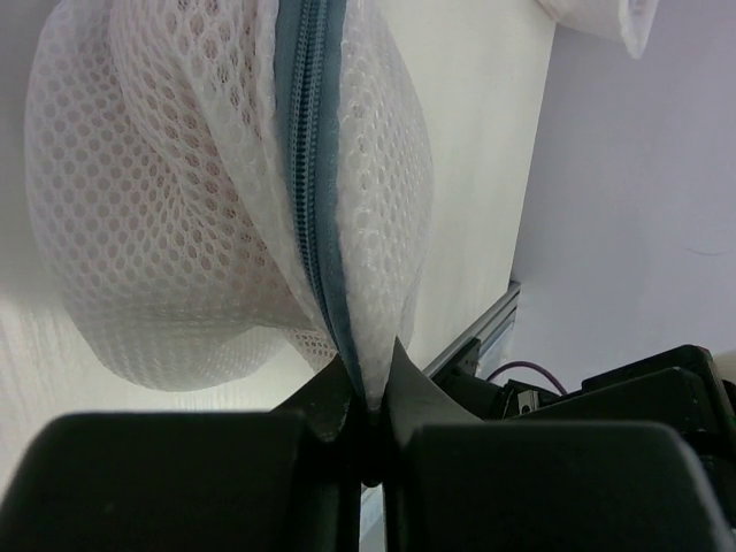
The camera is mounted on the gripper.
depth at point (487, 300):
25 in.
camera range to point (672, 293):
25 in.
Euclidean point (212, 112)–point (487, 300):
23 in.
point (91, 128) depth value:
5 in.
